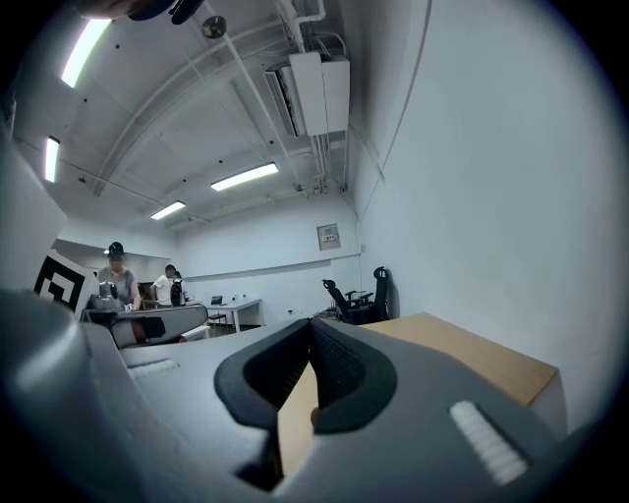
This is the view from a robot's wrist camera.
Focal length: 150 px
depth at point <262, 227>: 3.46 m
point <258, 279> → point <262, 227> length: 1.25 m
point <258, 279> depth estimate: 3.41 m
point <182, 236> depth estimate: 3.96 m
depth to point <232, 280>: 3.53 m
viewer distance to point <283, 196>: 3.38 m
point-to-point distance point <283, 196>–point <329, 266>: 1.94 m
point <288, 225> depth (from camera): 3.36 m
